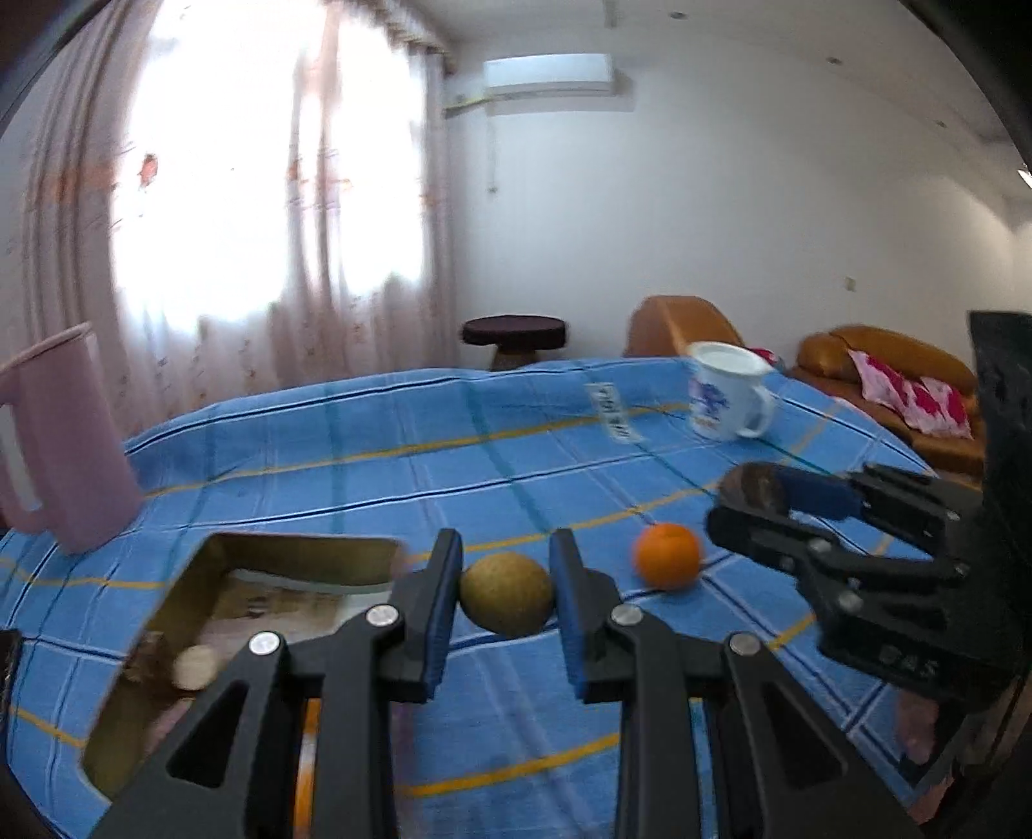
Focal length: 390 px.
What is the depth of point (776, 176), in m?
1.67
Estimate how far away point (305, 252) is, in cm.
115.0
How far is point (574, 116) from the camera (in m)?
1.84
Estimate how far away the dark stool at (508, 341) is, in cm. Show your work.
Real size ≈ 52.0 cm
Edges: (470, 345), (567, 337)
Size in pixels = √((567 − 470)² + (345 − 337)²) = 97 px
Distance from the camera = focal length × real size / size in pixels = 390 × 52.0 / 97 = 209.1 cm
